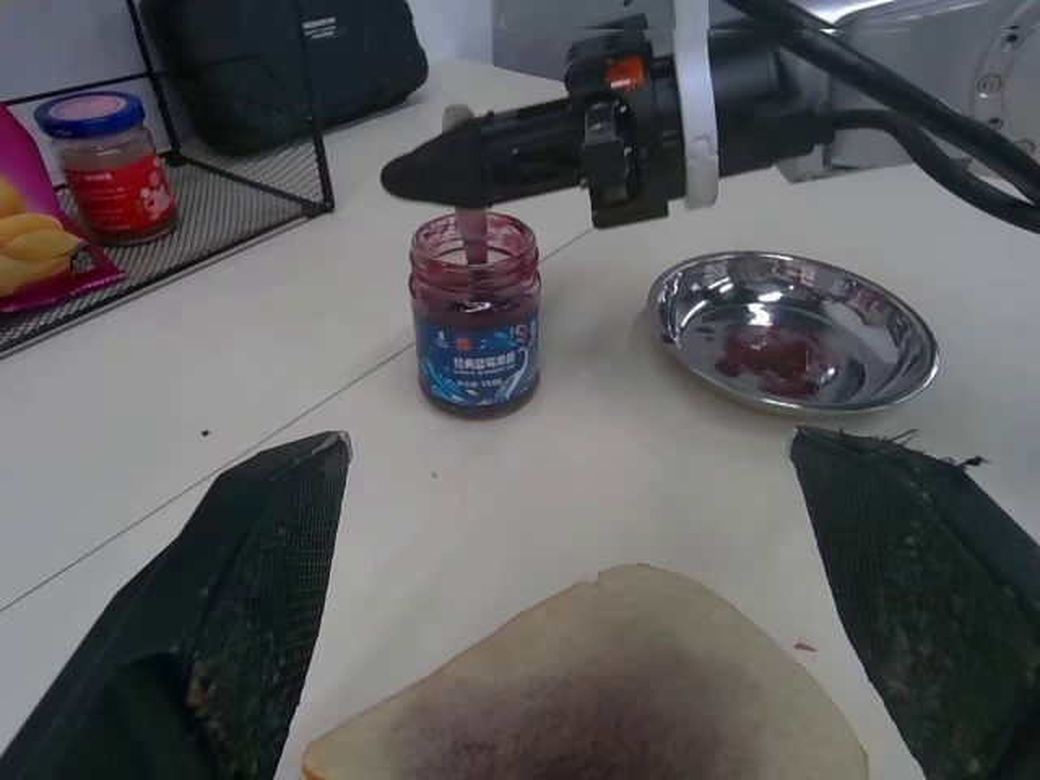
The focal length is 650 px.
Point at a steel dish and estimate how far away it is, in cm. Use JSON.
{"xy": [795, 330], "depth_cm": 34.5}
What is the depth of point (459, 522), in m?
0.251
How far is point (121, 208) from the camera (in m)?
0.401
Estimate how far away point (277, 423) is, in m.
0.293
